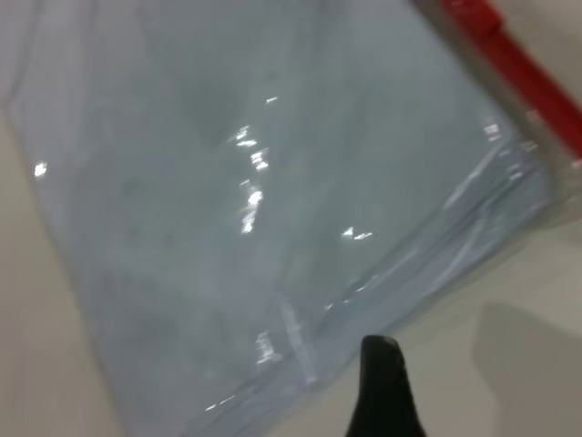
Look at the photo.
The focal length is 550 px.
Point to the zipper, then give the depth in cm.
<510, 65>, 17.4 cm
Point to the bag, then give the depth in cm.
<228, 181>, 23.8 cm
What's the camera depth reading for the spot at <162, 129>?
26.0 cm or so.
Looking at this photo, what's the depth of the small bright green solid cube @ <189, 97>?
The camera can't see the small bright green solid cube from here.
